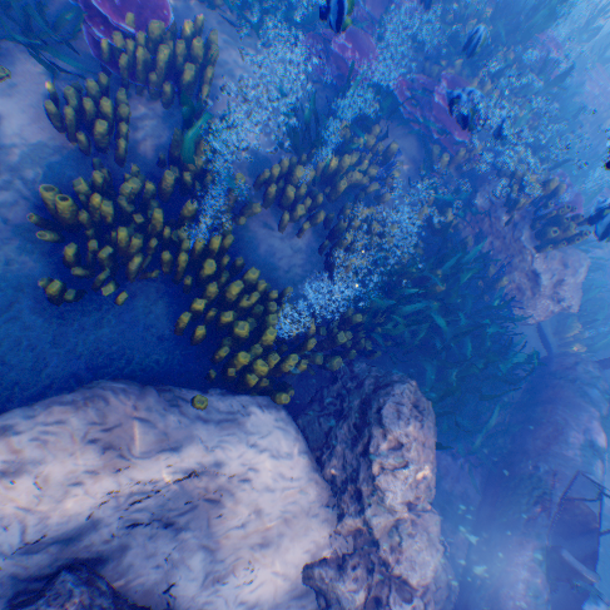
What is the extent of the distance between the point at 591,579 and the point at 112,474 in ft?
16.8

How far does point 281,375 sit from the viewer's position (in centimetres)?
526

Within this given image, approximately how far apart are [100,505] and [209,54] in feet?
18.6

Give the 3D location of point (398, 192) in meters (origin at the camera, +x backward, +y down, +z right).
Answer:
(-7.46, -2.05, 1.76)

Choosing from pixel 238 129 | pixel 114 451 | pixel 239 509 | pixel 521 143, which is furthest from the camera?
pixel 521 143

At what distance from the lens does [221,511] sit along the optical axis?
3804 millimetres

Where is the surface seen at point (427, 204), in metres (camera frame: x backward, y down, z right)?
(-7.16, -1.76, 2.21)

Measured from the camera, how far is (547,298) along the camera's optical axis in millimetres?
7514

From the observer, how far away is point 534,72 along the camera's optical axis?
9.13 metres

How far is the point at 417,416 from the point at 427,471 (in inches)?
24.4

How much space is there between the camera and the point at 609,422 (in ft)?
24.9

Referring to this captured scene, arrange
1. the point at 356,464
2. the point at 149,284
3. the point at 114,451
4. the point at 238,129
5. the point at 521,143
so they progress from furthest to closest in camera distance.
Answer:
the point at 521,143 → the point at 238,129 → the point at 149,284 → the point at 356,464 → the point at 114,451

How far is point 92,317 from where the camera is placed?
4596 mm

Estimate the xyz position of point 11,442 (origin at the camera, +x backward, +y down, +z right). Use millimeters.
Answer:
(-3101, 1044, -2177)

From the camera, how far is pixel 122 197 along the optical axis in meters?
4.89

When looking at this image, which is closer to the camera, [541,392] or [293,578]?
[293,578]

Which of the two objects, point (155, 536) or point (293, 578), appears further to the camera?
point (293, 578)

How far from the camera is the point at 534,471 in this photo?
5.17m

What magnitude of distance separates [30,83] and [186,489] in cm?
507

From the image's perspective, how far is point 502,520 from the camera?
479cm

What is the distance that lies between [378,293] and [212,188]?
2814mm

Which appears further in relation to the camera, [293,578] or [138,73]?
[138,73]

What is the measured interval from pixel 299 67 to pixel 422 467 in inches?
276
